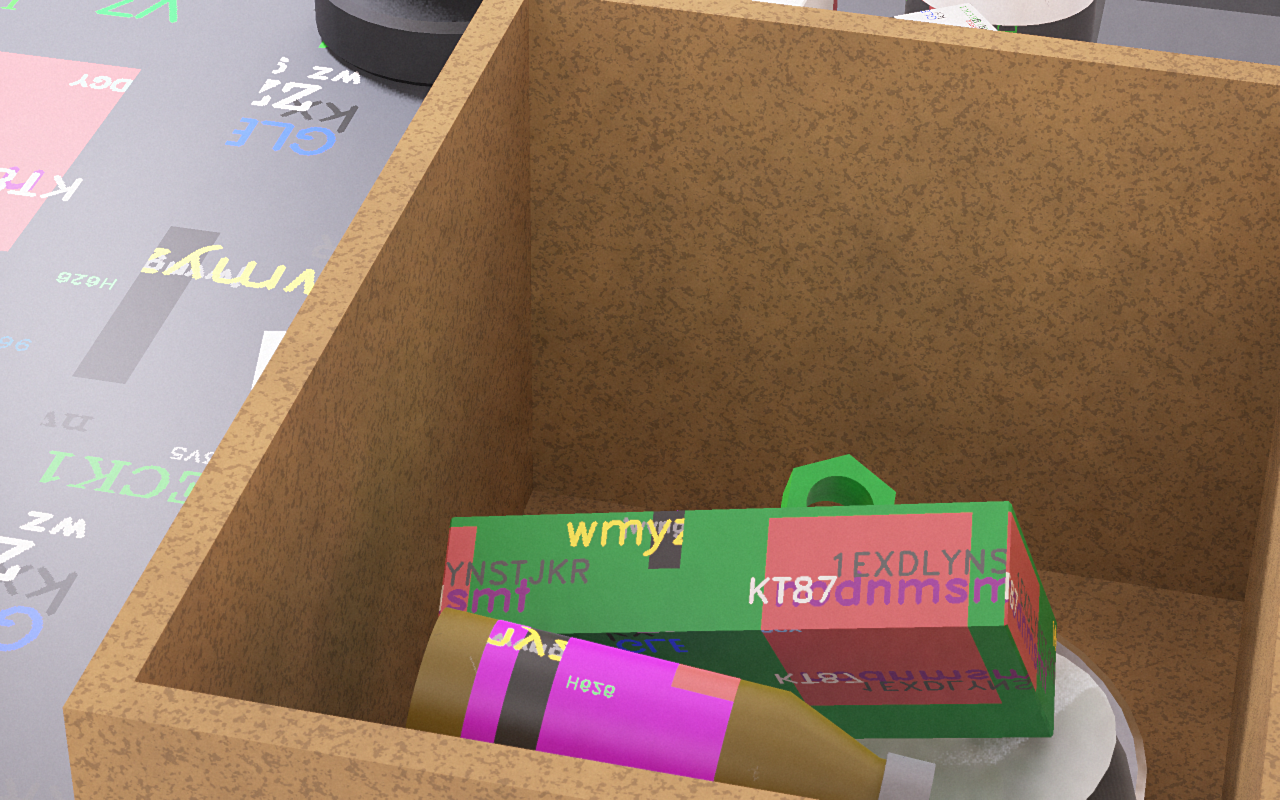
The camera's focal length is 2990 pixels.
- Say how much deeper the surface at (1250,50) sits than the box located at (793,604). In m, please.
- ~0.616 meters
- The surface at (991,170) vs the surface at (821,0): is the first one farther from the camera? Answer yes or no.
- No
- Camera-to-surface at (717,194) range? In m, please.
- ~1.062 meters
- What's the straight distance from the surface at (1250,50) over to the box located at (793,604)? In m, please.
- ~0.704 meters
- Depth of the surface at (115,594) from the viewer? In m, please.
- ~1.110 meters
